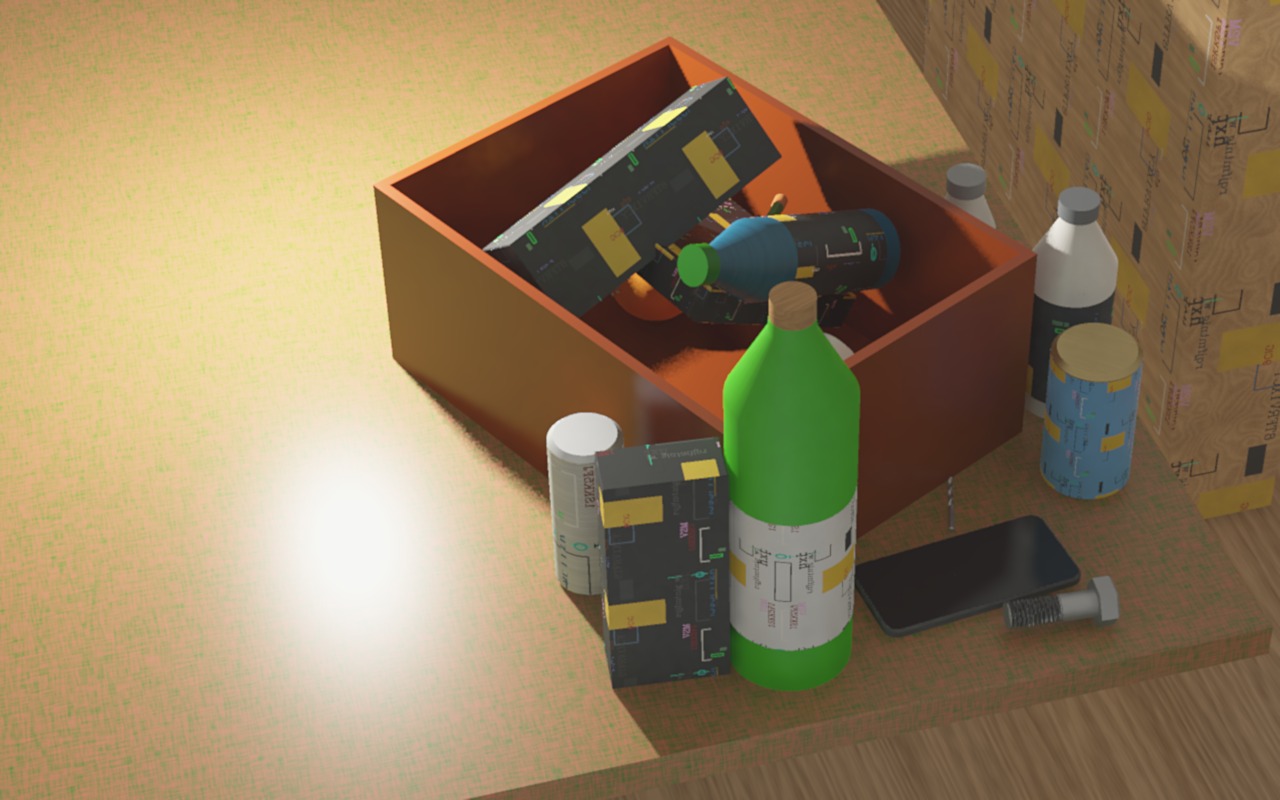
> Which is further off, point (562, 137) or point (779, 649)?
point (562, 137)
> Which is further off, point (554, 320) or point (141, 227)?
point (141, 227)
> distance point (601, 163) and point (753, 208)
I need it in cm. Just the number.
20
